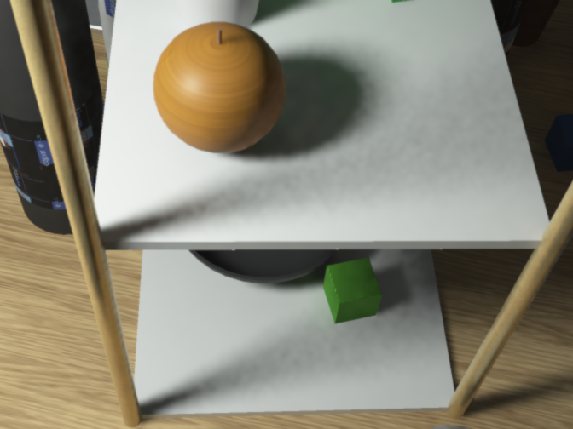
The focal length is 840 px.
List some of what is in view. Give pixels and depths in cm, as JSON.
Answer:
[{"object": "block", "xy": [572, 140], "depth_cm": 81.3}, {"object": "cube", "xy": [351, 290], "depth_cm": 69.6}]

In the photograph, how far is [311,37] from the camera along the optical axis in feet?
1.842

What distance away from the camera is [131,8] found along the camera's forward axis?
1.860 ft

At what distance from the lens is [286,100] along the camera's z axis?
528 millimetres

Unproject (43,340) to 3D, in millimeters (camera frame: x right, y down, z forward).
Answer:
(-202, 105, 704)

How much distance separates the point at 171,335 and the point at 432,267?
0.241m

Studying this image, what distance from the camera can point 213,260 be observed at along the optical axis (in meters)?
0.729

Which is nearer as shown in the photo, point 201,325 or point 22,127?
point 22,127

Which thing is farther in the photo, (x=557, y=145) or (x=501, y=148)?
(x=557, y=145)

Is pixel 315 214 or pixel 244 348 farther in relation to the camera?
pixel 244 348

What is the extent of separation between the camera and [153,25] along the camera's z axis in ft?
1.832

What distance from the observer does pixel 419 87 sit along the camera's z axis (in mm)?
541

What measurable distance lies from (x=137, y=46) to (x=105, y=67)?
0.356 m

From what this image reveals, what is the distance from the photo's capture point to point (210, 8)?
1.752ft

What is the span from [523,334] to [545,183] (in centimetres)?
17.7

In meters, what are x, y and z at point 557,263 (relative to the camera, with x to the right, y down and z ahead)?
(0.254, 0.046, 0.779)

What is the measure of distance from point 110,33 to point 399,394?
43.9 cm

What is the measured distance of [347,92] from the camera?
21.05 inches
